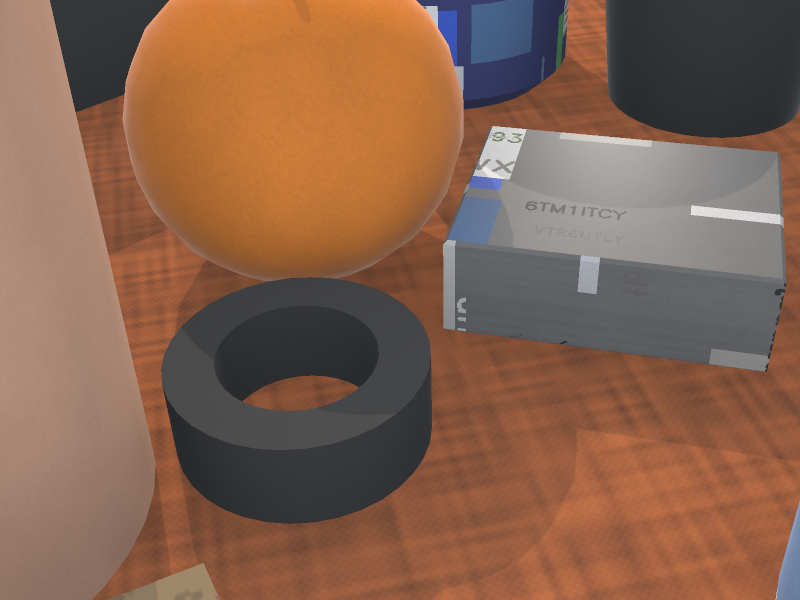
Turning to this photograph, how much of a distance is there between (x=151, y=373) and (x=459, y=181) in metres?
0.106

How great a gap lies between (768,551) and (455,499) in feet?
0.186

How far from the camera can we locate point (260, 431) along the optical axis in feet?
0.633

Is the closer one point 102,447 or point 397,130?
point 102,447

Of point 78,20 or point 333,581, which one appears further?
point 78,20

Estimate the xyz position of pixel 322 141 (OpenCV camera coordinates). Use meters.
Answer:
(-0.016, -0.032, 0.216)

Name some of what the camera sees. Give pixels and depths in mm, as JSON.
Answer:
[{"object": "box", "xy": [620, 247], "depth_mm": 227}]

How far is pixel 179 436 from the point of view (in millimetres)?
203

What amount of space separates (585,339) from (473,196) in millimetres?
41

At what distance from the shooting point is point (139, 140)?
231 millimetres

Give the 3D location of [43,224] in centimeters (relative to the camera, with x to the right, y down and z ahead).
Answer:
(-5.1, -1.1, 15.5)

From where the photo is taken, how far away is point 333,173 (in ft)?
0.719

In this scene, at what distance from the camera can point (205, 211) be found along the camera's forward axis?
0.744ft

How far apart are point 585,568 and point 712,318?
0.064m

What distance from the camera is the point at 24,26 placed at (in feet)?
0.475

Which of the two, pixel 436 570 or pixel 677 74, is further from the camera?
pixel 677 74

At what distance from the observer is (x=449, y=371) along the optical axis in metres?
0.234

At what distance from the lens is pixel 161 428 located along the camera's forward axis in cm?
22.2
